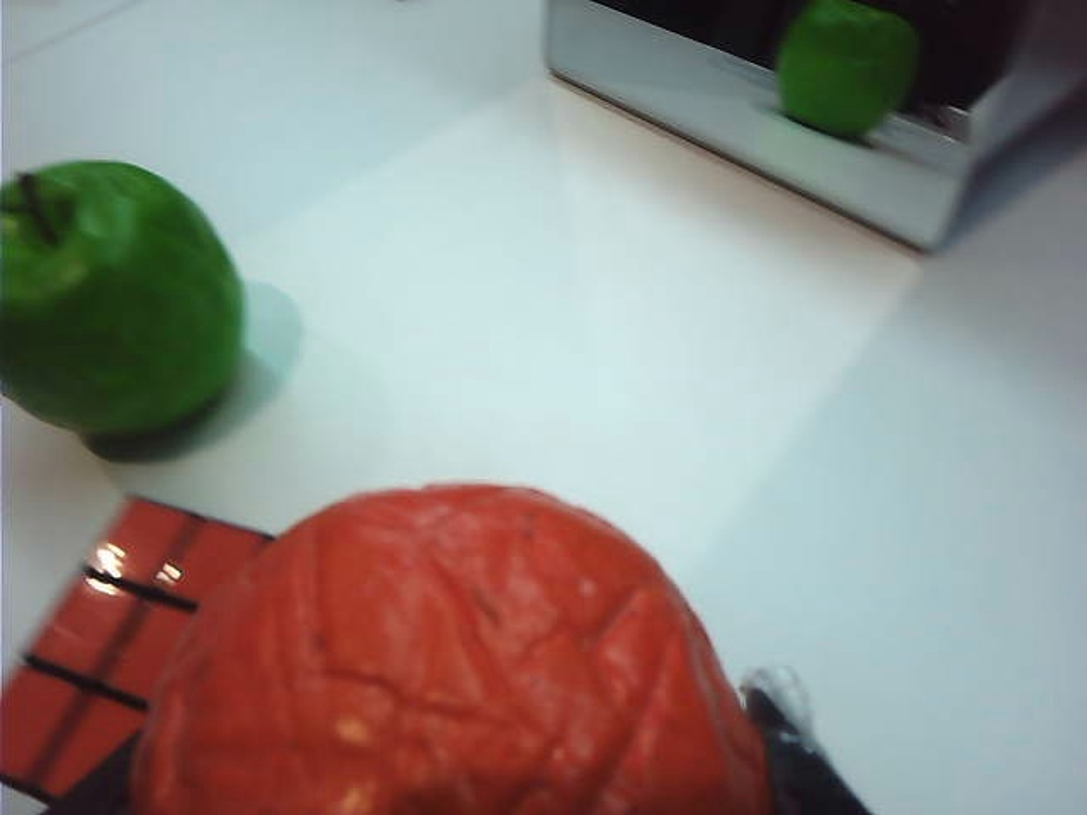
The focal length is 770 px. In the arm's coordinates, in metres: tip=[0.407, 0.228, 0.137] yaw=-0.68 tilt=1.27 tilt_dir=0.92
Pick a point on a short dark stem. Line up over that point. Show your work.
Short dark stem: pixel (28, 182)
Spot straight below the gripper: (481, 705)
Error right in the picture ≈ -0.142 m
Error up in the picture ≈ 0.150 m
Picture right, in the arm's axes = (cos(yaw), sin(yaw)) = (cos(-0.68), sin(-0.68)) = (0.778, -0.629)
Picture up, in the arm's axes = (-sin(yaw), cos(yaw)) = (0.629, 0.778)
Move = error right × picture right + error up × picture up = -0.142 × (0.778, -0.629) + 0.150 × (0.629, 0.778) = (-0.016, 0.206) m
New position = tip + move = (0.407, 0.228) + (-0.016, 0.206) = (0.391, 0.434) m
Distance to move = √((-0.016)² + 0.206²) = 0.207 m
Lined up already (within 0.02 m)? 0.207 ≥ 0.02, so no
